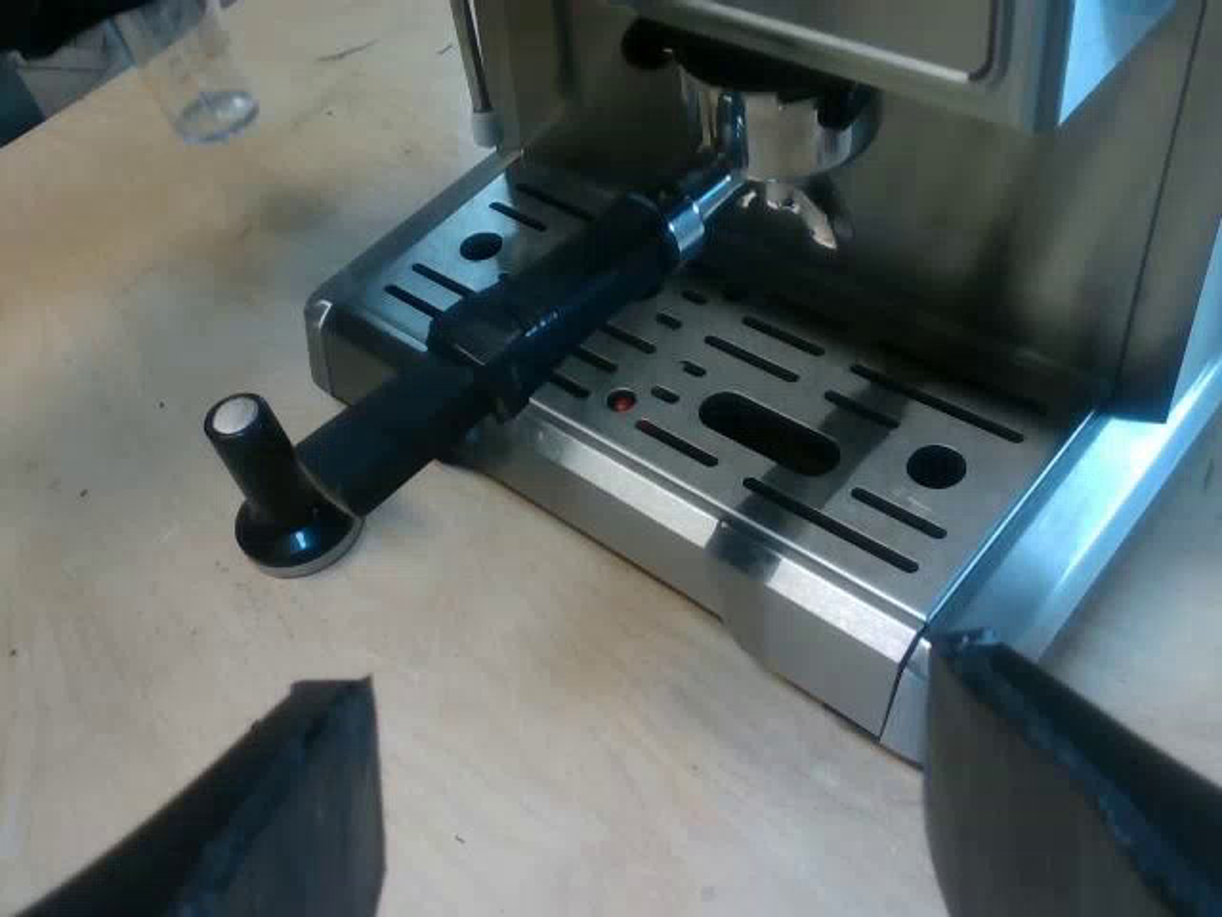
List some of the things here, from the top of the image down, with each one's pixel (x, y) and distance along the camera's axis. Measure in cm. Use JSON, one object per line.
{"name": "clear glass", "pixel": [180, 48], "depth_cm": 51.1}
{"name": "silver espresso machine", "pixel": [948, 325], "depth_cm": 42.1}
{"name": "black portafilter", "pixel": [304, 507], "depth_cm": 46.4}
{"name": "black coffee tamper", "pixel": [283, 524], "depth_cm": 46.3}

